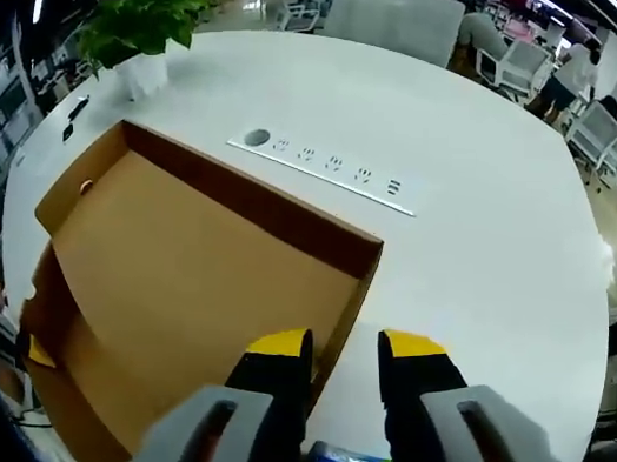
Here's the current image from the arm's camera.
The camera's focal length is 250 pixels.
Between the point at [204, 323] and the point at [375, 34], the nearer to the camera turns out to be the point at [204, 323].
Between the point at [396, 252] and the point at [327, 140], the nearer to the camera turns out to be the point at [396, 252].
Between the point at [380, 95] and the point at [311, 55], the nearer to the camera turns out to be the point at [380, 95].
